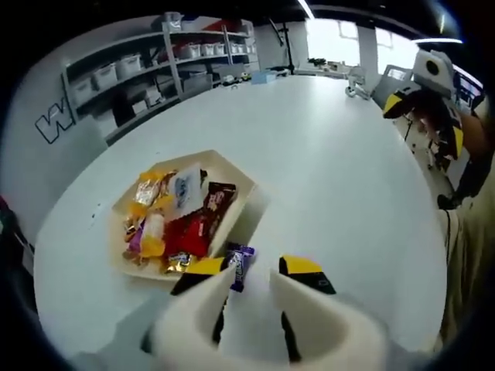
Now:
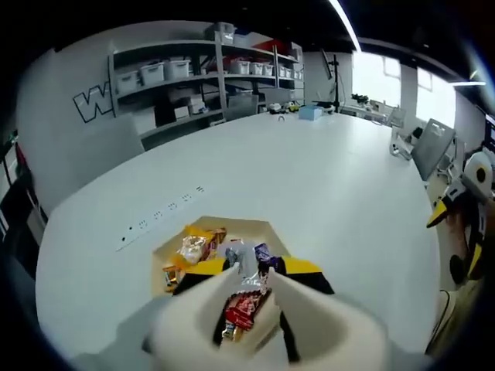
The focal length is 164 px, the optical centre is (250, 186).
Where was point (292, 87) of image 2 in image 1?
[246, 62]
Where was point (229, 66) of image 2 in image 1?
[180, 52]
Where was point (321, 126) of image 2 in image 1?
[275, 87]
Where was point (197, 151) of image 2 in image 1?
[155, 128]
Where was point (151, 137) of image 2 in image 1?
[114, 137]
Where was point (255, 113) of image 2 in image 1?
[210, 89]
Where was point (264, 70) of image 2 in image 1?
[216, 50]
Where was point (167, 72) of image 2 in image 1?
[119, 71]
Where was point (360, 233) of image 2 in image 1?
[320, 149]
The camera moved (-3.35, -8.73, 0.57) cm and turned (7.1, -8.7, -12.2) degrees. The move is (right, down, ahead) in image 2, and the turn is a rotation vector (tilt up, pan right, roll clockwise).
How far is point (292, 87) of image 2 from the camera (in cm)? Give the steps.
In image 1: (246, 62)
Lens distortion: too large to triangulate
Depth ≈ 362.7 cm
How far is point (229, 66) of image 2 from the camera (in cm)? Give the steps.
In image 1: (180, 52)
Lens distortion: too large to triangulate
Depth ≈ 227.1 cm
